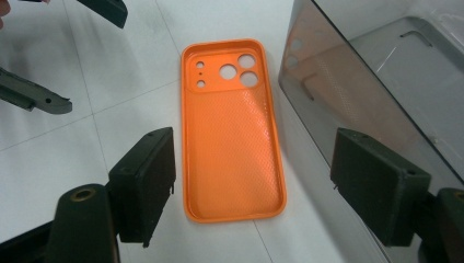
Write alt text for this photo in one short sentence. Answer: An orange phone case lies on a pale surface beside a clear plastic container, with dark gripper fingers in the foreground.
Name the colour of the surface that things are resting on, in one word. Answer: White
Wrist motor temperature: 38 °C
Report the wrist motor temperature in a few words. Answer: 38 °C
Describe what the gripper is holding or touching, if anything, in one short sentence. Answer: The gripper isn't holding anything.
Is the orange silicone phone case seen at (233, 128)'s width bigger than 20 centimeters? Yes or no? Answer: No
